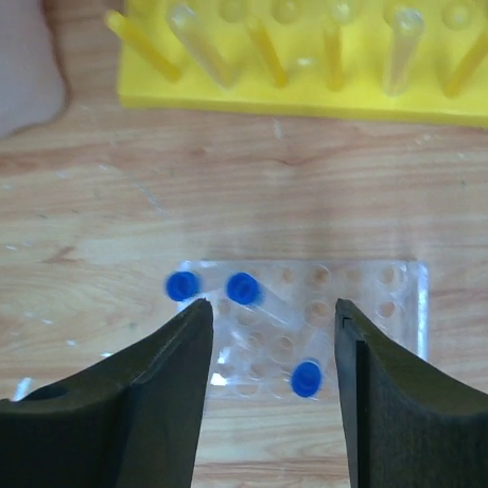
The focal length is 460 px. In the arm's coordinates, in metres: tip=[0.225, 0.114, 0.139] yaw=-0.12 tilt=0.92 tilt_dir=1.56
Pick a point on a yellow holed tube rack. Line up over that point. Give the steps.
Yellow holed tube rack: at (275, 63)
Spot straight below the gripper: (312, 294)
Gap right in the image ~ -0.014 m
Gap up in the image ~ 0.120 m
Image right, in the arm's axes = (cos(yaw), sin(yaw)) = (cos(-0.12), sin(-0.12)) = (0.993, -0.120)
Image up, in the arm's axes = (-sin(yaw), cos(yaw)) = (0.120, 0.993)
Move = gap right * image right + gap up * image up = -0.014 * (0.993, -0.120) + 0.120 * (0.120, 0.993) = (0.000, 0.121) m
Goal = tip + move = (0.225, 0.114) + (0.000, 0.121) = (0.225, 0.235) m
Length of the move = sqrt(0.000**2 + 0.121**2) = 0.121 m
Lined up before the move (within 0.02 m)? 0.121 >= 0.02, so no
